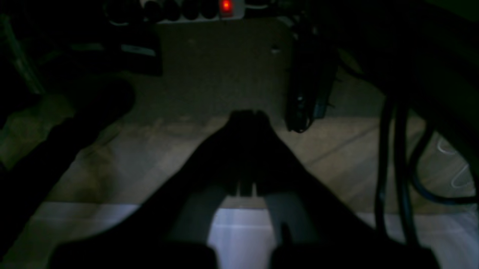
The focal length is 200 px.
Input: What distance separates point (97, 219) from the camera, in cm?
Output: 104.5 centimeters
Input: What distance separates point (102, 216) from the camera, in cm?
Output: 105.7 centimeters
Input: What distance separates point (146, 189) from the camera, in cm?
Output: 101.3 centimeters
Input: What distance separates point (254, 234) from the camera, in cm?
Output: 96.1 centimeters
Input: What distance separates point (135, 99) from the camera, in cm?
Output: 70.6 centimeters
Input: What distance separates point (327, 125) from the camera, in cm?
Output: 74.7 centimeters
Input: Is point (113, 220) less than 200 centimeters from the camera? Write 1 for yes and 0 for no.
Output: 1
